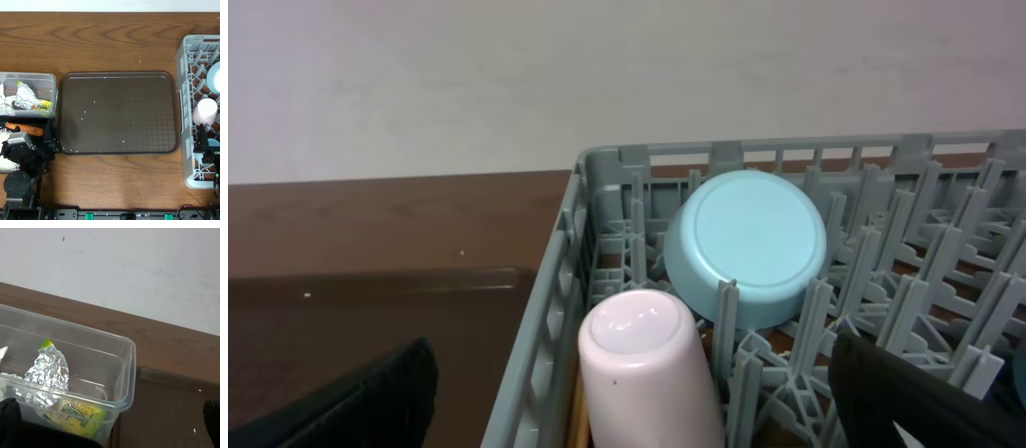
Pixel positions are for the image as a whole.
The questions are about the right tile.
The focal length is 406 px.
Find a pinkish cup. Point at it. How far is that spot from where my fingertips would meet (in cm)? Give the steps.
Where the fingertips would meet: at (621, 370), depth ≈ 9.5 cm
Pinkish cup: at (641, 363), depth ≈ 17.2 cm
Forward = object depth - fingertip depth = 17.2 - 9.5 = 7.7 cm
Right of the fingertips ≈ 0.8 cm
Down from the fingertips ≈ 2.5 cm
Straight-line distance = sqrt(forward^2 + right^2 + down^2) = sqrt(7.7^2 + 0.8^2 + 2.5^2) = 8.1 cm
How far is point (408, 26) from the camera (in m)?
0.53
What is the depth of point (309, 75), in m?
0.57
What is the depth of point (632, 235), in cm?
40.0
